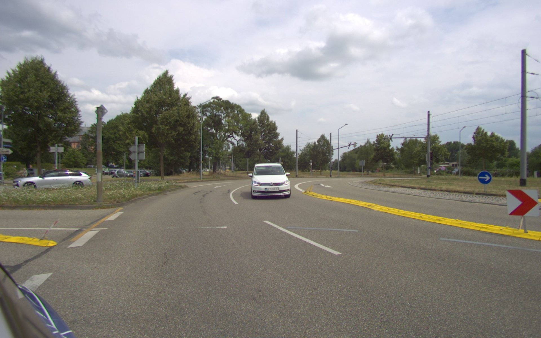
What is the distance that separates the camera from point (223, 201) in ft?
43.9

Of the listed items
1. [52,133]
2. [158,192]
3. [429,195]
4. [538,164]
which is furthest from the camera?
[538,164]

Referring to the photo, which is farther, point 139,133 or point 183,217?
point 139,133

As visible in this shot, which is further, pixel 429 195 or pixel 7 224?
pixel 429 195

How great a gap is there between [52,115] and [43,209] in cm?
2176

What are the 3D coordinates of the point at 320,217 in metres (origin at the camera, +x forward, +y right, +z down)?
(8.51, 1.65, 1.47)

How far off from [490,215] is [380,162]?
5580 cm

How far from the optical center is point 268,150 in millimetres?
49326

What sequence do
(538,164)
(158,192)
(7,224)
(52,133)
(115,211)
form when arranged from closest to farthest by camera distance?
(7,224)
(115,211)
(158,192)
(52,133)
(538,164)

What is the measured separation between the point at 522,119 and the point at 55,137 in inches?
1511

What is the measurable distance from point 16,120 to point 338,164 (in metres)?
49.1

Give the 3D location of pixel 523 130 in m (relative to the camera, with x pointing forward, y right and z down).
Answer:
(18.16, 16.58, -2.34)

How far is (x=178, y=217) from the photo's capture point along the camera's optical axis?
9.14 m

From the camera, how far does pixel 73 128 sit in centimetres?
2849

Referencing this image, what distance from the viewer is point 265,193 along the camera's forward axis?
12912 mm

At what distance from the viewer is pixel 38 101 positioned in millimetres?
25063

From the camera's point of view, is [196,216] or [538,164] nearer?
[196,216]

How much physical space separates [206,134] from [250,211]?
41798mm

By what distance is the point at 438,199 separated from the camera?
40.0ft

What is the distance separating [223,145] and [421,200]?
37.6 m

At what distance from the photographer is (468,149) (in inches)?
2298

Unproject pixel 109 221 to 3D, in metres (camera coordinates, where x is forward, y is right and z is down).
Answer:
(8.61, -4.82, 1.58)

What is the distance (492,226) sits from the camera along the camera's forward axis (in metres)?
6.80
